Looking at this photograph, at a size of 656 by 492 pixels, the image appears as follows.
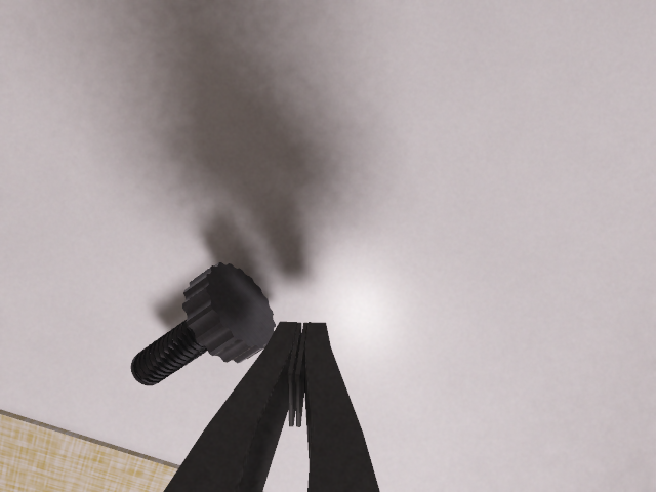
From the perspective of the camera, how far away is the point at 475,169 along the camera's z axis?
13.7 centimetres

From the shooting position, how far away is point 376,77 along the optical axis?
0.414 ft

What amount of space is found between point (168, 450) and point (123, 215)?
167mm

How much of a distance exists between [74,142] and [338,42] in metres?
0.141

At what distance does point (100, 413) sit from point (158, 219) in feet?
0.477

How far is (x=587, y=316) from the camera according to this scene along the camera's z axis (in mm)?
160

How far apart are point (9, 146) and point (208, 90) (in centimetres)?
10.7

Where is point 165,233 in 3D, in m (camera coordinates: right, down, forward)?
(-0.090, -0.007, 0.146)

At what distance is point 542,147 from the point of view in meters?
0.135

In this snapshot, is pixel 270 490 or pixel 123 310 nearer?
pixel 123 310

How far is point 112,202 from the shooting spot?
0.463 feet

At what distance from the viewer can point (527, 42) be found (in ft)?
0.403

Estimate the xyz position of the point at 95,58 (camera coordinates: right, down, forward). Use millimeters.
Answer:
(-110, -88, 124)

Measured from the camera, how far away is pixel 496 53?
0.407 ft

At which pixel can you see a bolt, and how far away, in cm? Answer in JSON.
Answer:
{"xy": [215, 322], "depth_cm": 10.8}

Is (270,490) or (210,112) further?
(270,490)

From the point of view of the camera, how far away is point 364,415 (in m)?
0.179
